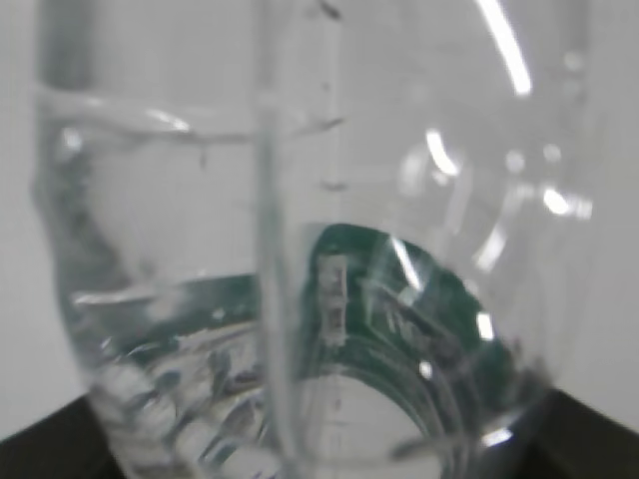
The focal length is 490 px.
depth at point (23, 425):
29.6 cm
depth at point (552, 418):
7.4 cm
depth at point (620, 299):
24.9 cm
